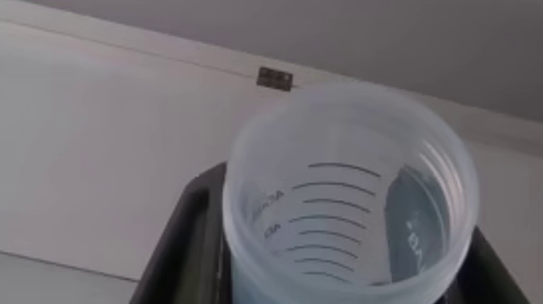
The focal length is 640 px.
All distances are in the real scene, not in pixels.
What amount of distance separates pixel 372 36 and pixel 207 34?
0.261 m

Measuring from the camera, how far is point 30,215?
0.990m

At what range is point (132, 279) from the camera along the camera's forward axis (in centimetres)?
105.1

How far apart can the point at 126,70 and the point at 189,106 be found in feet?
0.303

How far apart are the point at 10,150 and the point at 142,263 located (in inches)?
10.68

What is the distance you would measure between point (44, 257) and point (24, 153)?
0.690ft

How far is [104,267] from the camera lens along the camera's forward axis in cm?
104.0

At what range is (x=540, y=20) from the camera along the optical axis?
1019mm

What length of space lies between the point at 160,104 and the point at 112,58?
84mm

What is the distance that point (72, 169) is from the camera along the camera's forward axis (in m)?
0.931

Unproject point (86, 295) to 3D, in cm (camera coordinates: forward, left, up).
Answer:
(106.5, 31.5, -24.4)

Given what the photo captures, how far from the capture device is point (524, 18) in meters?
1.019

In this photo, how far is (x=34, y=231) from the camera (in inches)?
39.74

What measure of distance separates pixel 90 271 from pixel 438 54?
2.206ft

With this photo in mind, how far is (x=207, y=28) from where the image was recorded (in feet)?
3.431

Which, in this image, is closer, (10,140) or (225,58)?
(225,58)

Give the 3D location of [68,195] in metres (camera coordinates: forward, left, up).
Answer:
(0.960, 0.307, -0.067)

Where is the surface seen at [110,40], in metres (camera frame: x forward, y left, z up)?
(0.816, 0.202, 0.138)

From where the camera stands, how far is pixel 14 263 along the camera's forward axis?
1.067 meters
